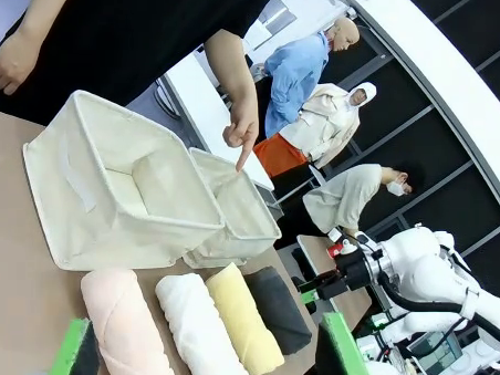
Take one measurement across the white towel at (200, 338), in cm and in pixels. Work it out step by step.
Actual span ≈ 8.0 cm
Edge pixels: (177, 349), (224, 327)
Span in the image = √((224 - 177)² + (349 - 327)²) = 52 px
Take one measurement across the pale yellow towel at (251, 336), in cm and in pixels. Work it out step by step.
Actual span ≈ 20.9 cm
Edge pixels: (219, 272), (269, 372)
Span in the image = √((269 - 219)² + (372 - 272)²) = 112 px
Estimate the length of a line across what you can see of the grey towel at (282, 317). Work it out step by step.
Actual span ≈ 20.4 cm
Edge pixels: (259, 271), (299, 350)
Span in the image = √((299 - 259)² + (350 - 271)²) = 89 px
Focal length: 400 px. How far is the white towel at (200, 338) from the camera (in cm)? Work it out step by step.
Distance from the camera = focal length × actual span / span in the image = 400 × 8.0 / 52 = 61.5 cm
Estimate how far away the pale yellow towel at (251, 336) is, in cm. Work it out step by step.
Distance from the camera = focal length × actual span / span in the image = 400 × 20.9 / 112 = 74.6 cm
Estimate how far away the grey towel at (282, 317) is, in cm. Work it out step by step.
Distance from the camera = focal length × actual span / span in the image = 400 × 20.4 / 89 = 91.7 cm
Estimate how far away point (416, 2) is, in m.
3.47
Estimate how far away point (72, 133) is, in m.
0.52
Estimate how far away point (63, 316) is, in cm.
46.6
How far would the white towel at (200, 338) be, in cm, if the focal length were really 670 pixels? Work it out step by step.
Distance from the camera = focal length × actual span / span in the image = 670 × 8.0 / 52 = 103.1 cm
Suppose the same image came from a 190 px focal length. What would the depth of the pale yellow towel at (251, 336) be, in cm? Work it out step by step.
Distance from the camera = focal length × actual span / span in the image = 190 × 20.9 / 112 = 35.5 cm
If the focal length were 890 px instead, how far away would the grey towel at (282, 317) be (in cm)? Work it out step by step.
Distance from the camera = focal length × actual span / span in the image = 890 × 20.4 / 89 = 204.0 cm
